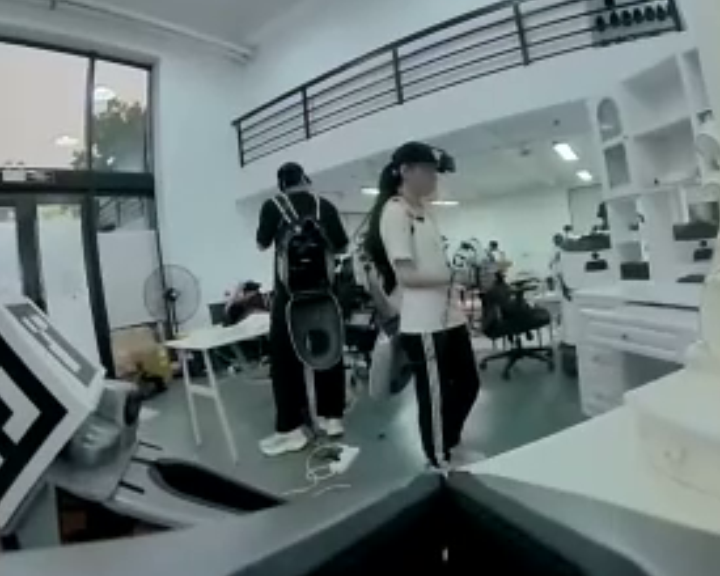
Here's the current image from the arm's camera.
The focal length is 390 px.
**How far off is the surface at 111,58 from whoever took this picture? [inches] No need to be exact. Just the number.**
189

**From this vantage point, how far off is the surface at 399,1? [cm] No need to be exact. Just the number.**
423

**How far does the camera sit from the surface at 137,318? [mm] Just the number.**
4926

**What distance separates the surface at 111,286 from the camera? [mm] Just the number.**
4712

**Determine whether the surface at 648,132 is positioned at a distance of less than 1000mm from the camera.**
Nope

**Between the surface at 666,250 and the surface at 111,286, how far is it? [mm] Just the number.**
5639

